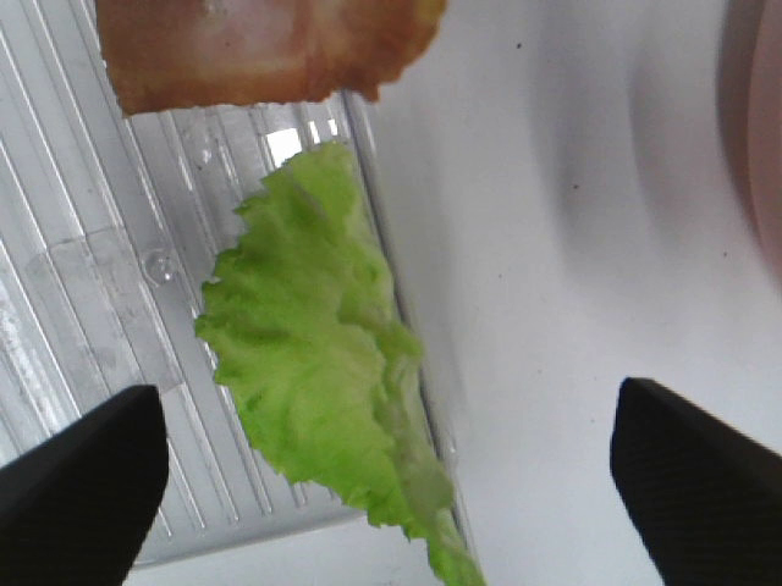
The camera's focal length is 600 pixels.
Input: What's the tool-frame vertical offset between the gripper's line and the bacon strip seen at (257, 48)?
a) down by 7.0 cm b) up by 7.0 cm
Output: b) up by 7.0 cm
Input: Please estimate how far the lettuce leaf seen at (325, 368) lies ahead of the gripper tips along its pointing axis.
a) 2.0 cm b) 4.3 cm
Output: b) 4.3 cm
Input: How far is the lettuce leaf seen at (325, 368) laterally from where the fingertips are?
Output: Left by 1.7 cm
